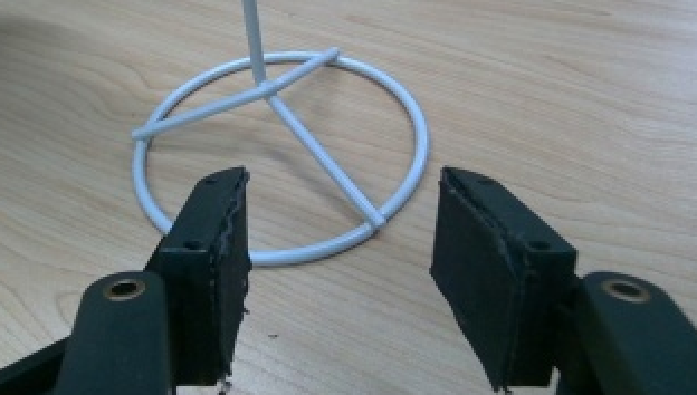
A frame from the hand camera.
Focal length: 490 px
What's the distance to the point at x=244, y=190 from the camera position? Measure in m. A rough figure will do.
The distance between the lens and the point at x=244, y=190 is 0.10 m.

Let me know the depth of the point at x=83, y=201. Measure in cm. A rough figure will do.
Looking through the camera, the point at x=83, y=201 is about 20 cm away.

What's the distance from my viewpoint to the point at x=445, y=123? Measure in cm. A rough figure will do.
The z-distance from the camera to the point at x=445, y=123 is 23 cm.

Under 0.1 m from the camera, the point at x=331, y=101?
no

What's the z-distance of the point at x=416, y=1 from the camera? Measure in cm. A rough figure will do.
The distance from the camera to the point at x=416, y=1 is 30 cm.

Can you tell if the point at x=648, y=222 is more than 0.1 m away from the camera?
yes

